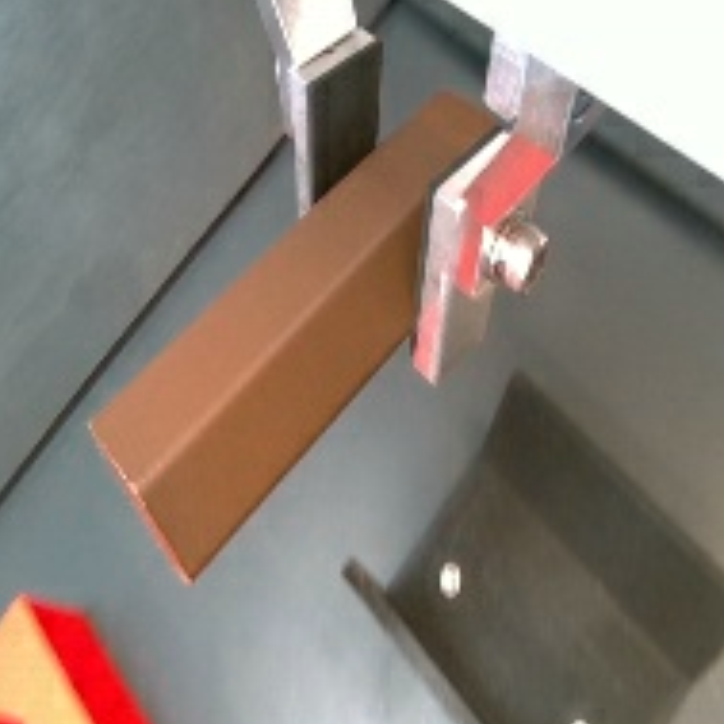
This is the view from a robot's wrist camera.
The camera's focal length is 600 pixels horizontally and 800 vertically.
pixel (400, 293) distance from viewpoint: 137 millimetres.
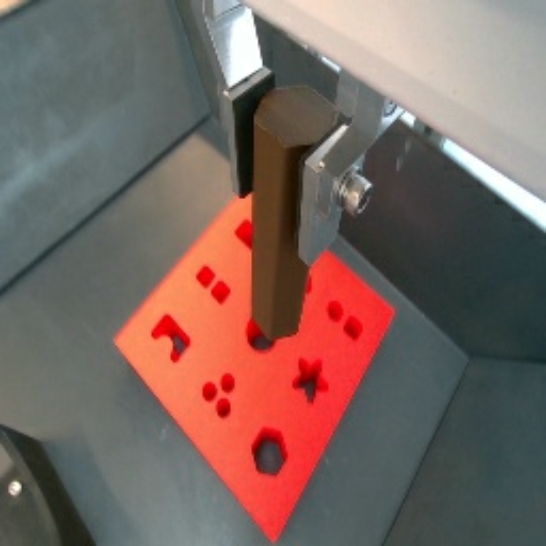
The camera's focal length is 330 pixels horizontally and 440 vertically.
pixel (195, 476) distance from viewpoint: 362 millimetres.
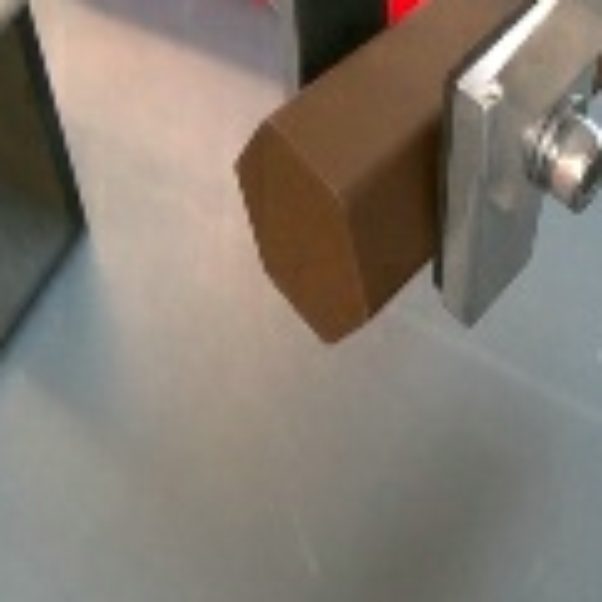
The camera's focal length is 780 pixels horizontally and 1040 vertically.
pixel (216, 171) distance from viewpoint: 301 millimetres.
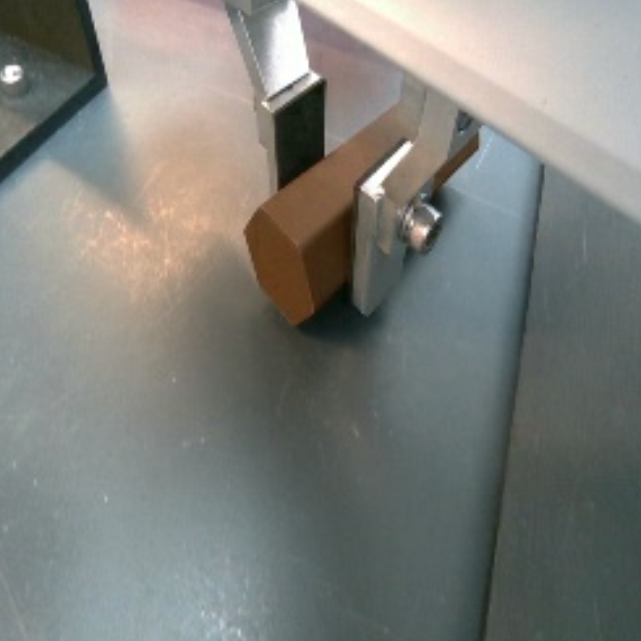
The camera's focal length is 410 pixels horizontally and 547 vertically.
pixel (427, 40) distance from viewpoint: 70 millimetres.
